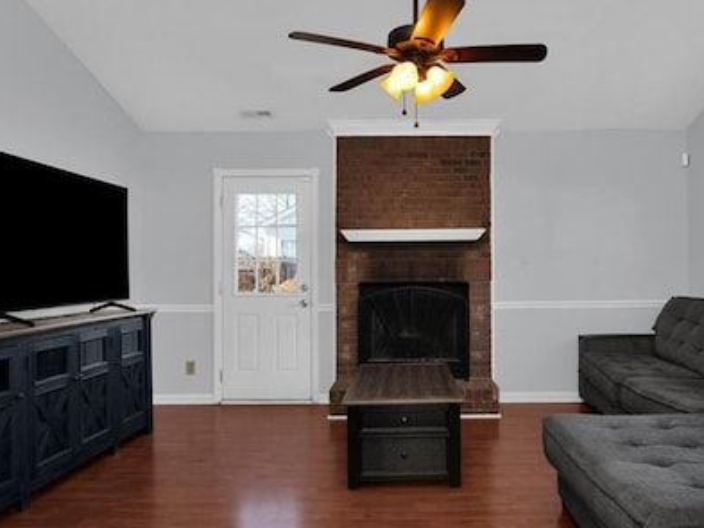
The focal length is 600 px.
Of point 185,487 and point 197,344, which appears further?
point 197,344

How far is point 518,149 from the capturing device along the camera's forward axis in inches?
203

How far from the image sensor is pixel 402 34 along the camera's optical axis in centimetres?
256

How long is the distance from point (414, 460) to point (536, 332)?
2.40 metres

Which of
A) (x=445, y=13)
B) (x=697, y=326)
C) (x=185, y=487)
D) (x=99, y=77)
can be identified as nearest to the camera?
(x=445, y=13)

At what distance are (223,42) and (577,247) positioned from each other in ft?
10.8

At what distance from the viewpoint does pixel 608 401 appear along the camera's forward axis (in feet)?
13.1

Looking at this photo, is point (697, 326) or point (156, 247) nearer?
point (697, 326)

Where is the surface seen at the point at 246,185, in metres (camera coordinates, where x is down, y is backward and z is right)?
(-0.69, -5.45, -0.91)

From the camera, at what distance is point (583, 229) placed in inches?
201

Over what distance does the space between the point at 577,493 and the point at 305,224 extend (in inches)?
141

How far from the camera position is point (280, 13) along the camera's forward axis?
3.99 meters

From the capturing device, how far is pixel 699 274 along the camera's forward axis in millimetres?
4776

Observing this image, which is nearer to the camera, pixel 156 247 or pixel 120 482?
pixel 120 482

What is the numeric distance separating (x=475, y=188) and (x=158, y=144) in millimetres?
2814

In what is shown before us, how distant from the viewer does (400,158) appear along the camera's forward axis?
5183 millimetres

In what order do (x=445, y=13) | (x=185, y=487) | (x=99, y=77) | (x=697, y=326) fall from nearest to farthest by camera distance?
(x=445, y=13) < (x=185, y=487) < (x=697, y=326) < (x=99, y=77)

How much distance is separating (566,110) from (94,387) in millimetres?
4034

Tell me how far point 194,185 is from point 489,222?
262cm

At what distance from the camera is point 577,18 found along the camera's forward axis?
3827 mm

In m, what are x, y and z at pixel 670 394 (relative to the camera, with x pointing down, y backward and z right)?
(0.72, -3.11, 1.76)

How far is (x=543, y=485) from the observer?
3.08m

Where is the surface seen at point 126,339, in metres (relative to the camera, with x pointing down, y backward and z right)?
(0.50, -4.12, -1.46)
